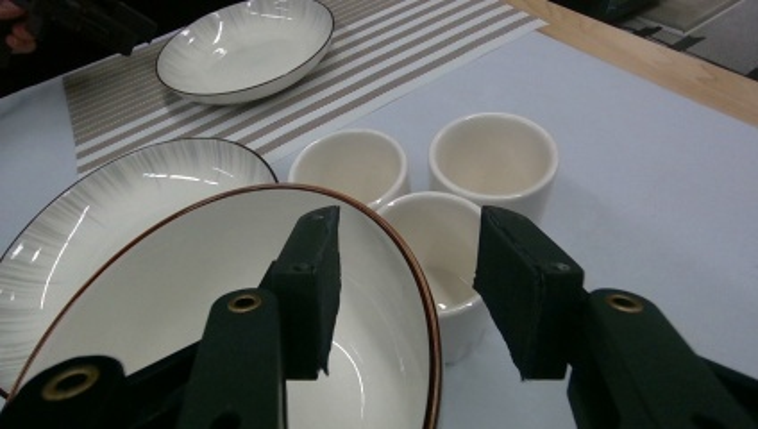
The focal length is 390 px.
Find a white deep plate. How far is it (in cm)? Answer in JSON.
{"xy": [251, 49], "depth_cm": 42.9}
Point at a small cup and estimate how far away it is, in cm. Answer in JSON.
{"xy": [354, 163], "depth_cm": 23.3}
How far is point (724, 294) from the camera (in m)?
0.203
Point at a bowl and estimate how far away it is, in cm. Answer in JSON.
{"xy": [201, 256], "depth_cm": 14.0}
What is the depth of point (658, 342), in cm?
5.8
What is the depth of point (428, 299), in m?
0.090
